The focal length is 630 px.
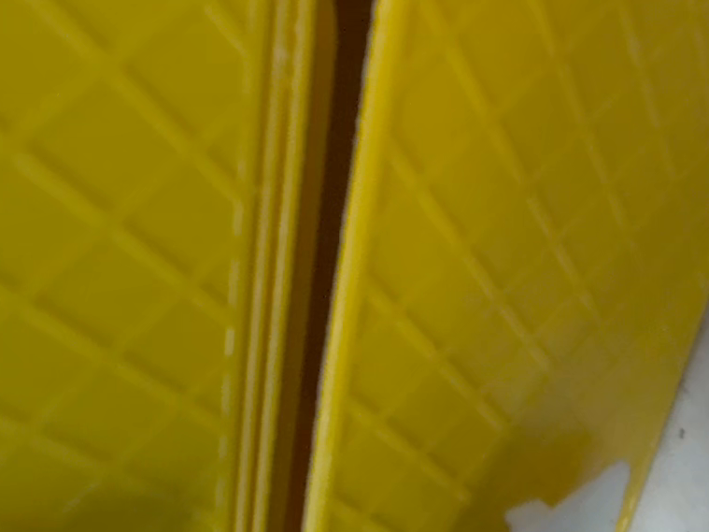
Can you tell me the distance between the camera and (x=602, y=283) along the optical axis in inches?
3.35

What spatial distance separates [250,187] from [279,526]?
1.85 inches

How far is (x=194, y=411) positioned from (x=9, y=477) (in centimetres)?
1.7

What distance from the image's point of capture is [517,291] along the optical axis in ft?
0.26

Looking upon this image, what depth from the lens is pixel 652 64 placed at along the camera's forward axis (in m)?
0.07

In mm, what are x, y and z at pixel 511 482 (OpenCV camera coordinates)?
(25, 31, 95)

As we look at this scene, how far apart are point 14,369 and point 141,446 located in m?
0.01

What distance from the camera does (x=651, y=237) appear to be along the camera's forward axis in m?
0.09

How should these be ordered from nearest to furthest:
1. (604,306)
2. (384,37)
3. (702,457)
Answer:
1. (384,37)
2. (604,306)
3. (702,457)

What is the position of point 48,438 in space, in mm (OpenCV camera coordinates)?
(-29, 16, 74)

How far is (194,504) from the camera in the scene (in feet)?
0.28

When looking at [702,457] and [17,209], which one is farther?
[702,457]

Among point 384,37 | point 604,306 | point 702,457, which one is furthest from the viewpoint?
point 702,457

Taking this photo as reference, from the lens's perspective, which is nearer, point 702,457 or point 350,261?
point 350,261

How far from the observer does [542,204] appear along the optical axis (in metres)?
0.07

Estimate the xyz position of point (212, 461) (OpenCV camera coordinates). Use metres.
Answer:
(-0.015, 0.022, 0.084)

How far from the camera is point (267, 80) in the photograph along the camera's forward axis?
66 mm

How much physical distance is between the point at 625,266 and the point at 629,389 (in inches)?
1.02

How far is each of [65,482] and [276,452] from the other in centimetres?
2.2

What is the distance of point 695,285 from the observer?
0.10m

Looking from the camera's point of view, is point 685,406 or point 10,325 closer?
point 10,325

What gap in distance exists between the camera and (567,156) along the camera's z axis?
0.07 m

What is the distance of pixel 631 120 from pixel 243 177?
1.82 inches
